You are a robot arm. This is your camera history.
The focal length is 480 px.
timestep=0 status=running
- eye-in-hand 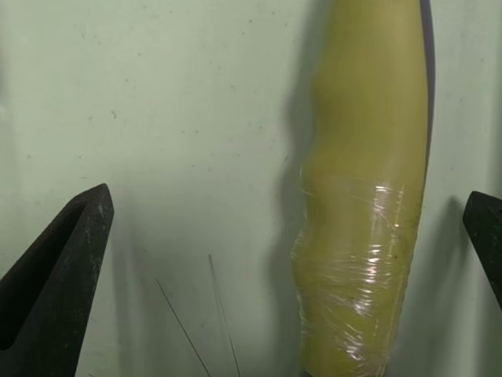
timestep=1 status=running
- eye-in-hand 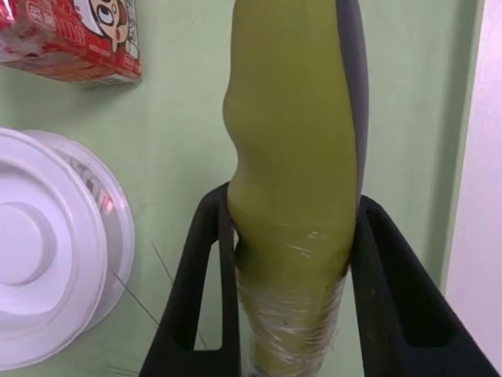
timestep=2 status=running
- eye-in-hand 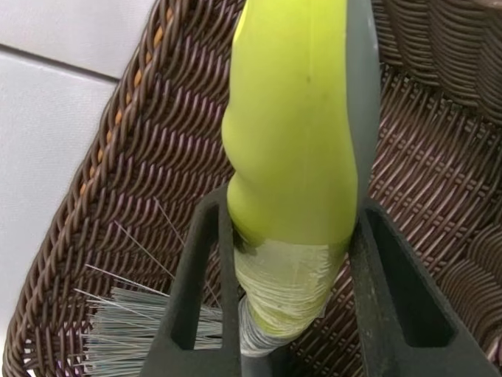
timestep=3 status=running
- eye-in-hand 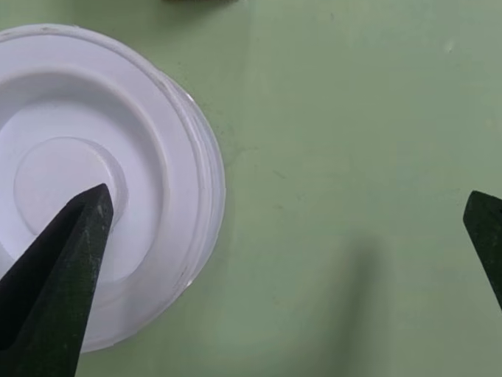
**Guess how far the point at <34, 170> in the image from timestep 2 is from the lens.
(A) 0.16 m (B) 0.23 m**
B

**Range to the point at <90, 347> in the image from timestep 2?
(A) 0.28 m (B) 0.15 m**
A

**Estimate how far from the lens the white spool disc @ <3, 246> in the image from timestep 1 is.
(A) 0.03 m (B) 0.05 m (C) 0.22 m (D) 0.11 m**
C

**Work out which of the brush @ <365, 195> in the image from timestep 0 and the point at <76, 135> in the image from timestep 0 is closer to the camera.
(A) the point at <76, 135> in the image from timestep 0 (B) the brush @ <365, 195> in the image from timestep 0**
B

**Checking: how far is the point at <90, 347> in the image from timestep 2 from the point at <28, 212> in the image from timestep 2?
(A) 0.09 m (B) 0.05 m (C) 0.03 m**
A

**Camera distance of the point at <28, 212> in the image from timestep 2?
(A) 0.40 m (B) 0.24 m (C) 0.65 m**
B

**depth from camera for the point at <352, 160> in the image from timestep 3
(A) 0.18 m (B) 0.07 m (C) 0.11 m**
A

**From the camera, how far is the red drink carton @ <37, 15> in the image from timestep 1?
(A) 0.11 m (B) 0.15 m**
B

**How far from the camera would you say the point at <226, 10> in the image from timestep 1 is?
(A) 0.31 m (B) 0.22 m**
B

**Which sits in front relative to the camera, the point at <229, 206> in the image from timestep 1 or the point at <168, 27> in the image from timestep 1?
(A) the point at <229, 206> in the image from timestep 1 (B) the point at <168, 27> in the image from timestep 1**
A

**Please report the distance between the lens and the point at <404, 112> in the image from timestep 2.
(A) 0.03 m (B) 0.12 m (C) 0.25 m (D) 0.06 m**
C

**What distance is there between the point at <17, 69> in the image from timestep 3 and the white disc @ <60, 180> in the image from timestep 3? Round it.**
0.04 m

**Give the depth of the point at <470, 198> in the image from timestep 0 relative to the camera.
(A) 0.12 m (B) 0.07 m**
A

